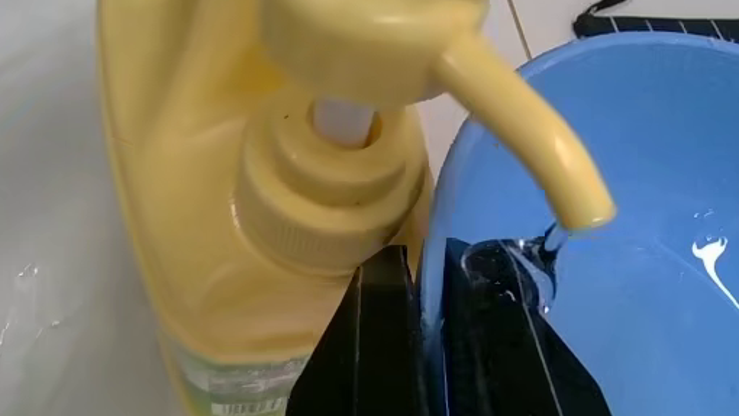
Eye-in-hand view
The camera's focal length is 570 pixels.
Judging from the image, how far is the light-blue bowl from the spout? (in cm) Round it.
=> About 11 centimeters.
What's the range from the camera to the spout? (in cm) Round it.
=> It's roughly 6 centimeters from the lens.
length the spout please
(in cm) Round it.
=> 3 centimeters end to end.
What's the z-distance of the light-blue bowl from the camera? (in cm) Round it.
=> Roughly 15 centimeters from the viewpoint.
